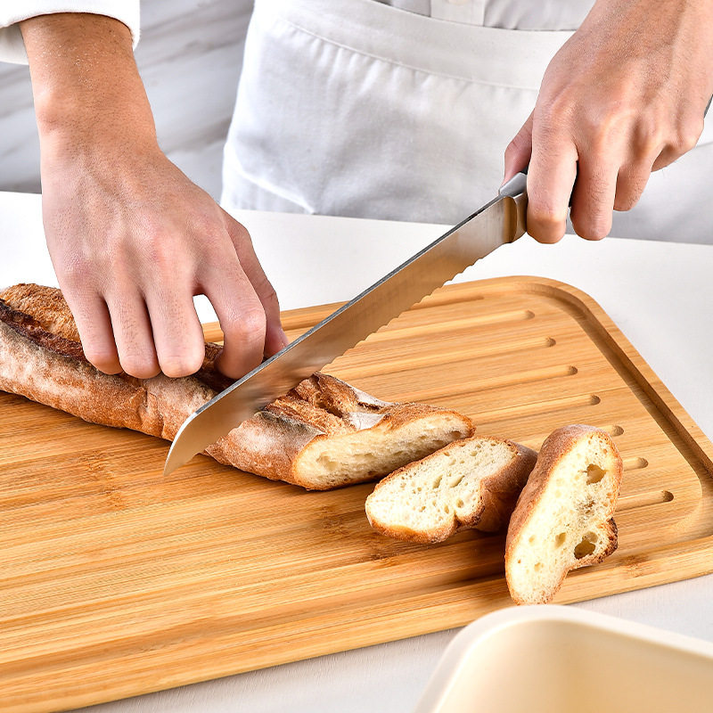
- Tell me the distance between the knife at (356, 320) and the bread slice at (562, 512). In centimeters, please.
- 13 centimeters
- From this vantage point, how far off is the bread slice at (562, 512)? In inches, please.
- Estimated at 22 inches.
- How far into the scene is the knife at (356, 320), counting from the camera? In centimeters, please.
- It's about 60 centimeters away.
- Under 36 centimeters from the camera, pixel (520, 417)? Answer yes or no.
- No.
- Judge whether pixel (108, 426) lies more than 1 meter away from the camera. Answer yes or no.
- No.
